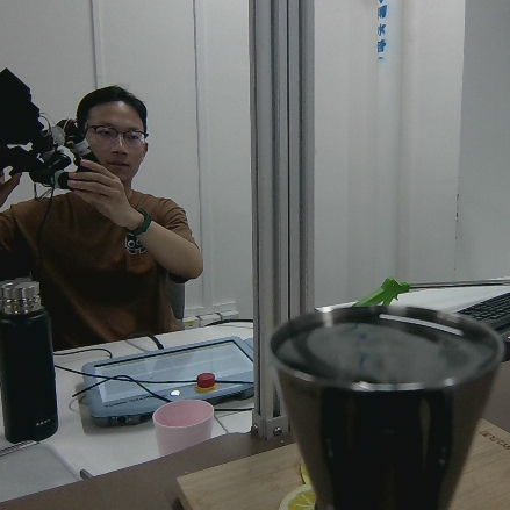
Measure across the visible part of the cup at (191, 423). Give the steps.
True size ≈ 6.9 cm
Edges: (156, 430), (213, 419)
Apparent size = √((213 - 156)² + (430 - 419)²) = 58 px
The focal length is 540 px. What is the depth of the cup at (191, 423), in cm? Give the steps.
Depth = focal length · true size / apparent size = 540 · 6.9 / 58 = 64.2 cm
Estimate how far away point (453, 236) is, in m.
2.474
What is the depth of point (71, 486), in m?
0.502
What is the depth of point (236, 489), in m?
0.473
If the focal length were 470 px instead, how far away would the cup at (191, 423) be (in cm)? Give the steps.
Depth = focal length · true size / apparent size = 470 · 6.9 / 58 = 55.9 cm
